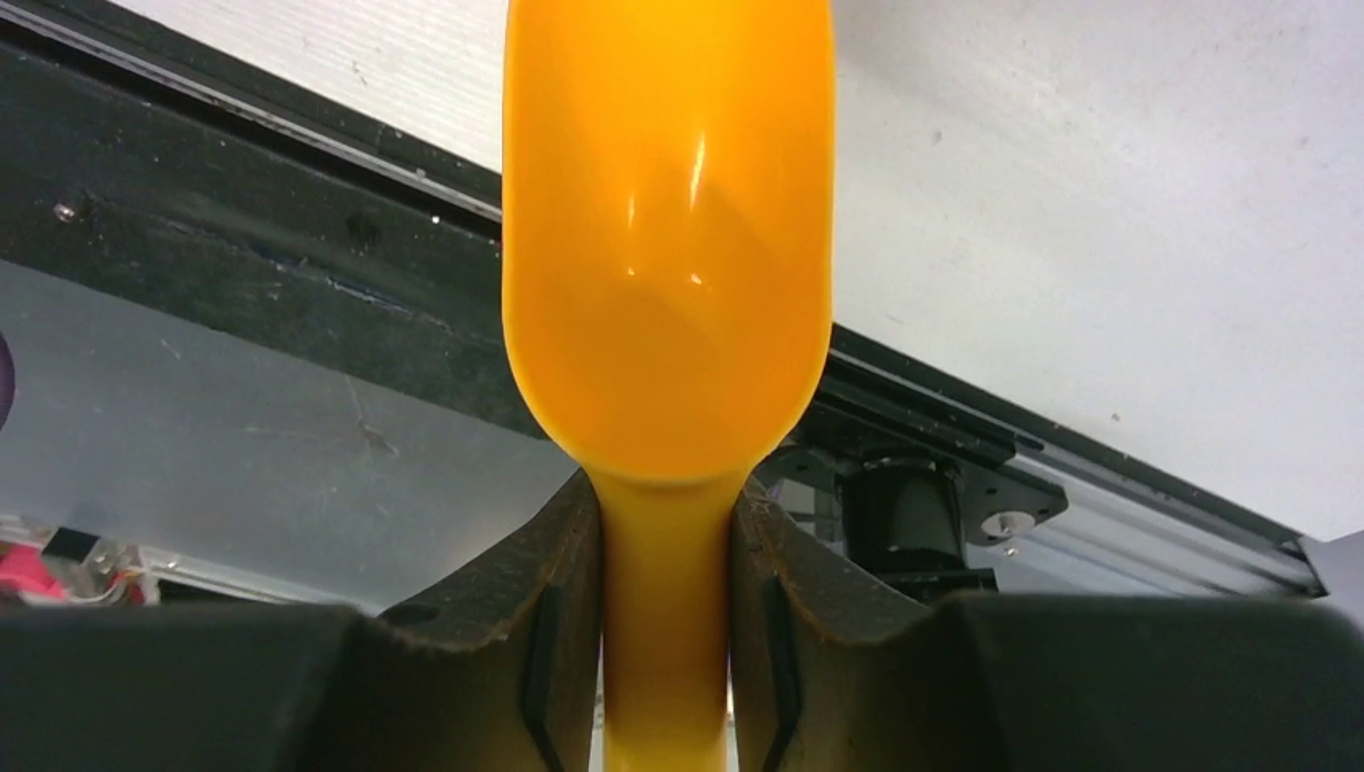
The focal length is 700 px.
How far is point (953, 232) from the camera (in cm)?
27.1
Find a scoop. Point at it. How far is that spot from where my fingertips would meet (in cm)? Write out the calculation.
Where the fingertips would meet: at (662, 471), depth ≈ 14.9 cm
Scoop: at (669, 92), depth ≈ 11.3 cm
Ahead = object depth - fingertip depth = 11.3 - 14.9 = -3.6 cm
Right of the fingertips ≈ 0.2 cm
Down from the fingertips ≈ -6.6 cm
Total distance = sqrt(ahead^2 + right^2 + down^2) = sqrt((-3.6)^2 + 0.2^2 + (-6.6)^2) = 7.5 cm
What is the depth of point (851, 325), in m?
0.315
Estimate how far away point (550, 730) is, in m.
0.068
